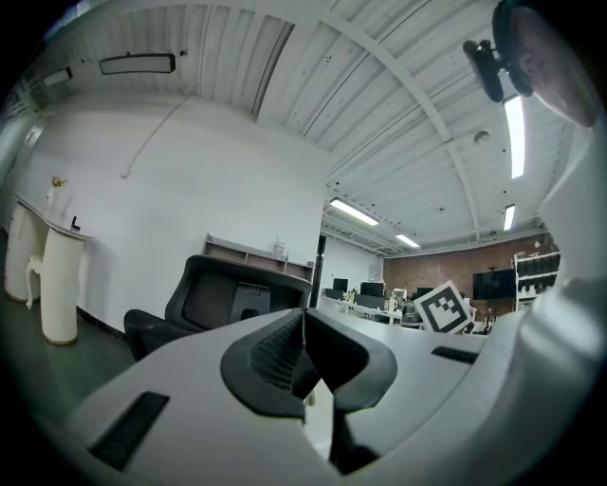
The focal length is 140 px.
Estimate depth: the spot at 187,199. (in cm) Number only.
93.4
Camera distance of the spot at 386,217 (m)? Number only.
3.217
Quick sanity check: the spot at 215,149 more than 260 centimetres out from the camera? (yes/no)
No
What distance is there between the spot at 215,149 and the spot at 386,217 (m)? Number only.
3.578
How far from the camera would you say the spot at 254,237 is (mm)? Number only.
1147
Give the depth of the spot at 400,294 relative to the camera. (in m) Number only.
2.404
